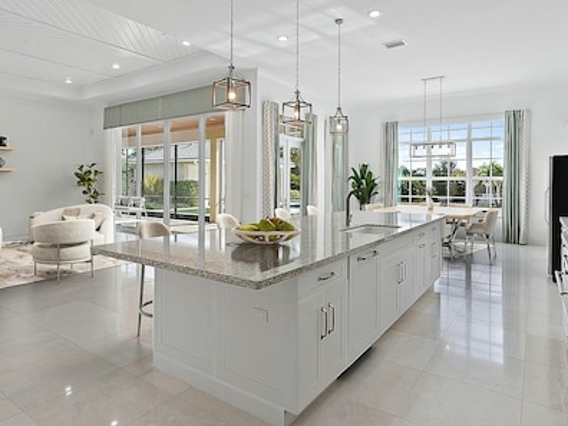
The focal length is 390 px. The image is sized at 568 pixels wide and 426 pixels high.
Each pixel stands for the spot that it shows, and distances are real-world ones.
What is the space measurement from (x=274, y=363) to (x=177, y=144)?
6.79 m

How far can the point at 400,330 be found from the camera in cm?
337

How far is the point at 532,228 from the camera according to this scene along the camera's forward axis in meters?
7.52

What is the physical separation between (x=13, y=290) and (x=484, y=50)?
21.9ft

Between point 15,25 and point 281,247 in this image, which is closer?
point 281,247

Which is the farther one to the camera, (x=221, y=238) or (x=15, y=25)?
(x=15, y=25)

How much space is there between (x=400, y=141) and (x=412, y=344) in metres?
6.60

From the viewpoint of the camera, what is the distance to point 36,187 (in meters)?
8.48

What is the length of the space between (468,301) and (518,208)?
4.43 meters

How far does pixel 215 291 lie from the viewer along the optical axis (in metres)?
2.29

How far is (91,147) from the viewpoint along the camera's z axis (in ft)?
30.5

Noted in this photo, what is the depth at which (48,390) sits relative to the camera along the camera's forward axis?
2.44 metres

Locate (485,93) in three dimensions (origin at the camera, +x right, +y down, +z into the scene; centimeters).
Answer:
(412, -245, 769)

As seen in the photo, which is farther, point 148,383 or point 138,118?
point 138,118

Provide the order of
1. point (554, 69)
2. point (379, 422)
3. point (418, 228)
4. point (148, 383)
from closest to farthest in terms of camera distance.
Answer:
point (379, 422), point (148, 383), point (418, 228), point (554, 69)

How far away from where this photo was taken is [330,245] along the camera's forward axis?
2425mm

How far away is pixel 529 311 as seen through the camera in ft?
12.4

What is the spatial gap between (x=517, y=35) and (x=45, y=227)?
20.6ft

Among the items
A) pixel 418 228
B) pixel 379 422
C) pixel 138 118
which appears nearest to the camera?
pixel 379 422

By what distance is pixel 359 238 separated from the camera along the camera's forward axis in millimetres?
2760

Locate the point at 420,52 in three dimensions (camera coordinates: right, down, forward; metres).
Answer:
(1.91, -2.24, 5.19)

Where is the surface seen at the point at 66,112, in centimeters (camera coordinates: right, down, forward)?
(-504, -235, 884)

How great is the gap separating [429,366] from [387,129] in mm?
6977
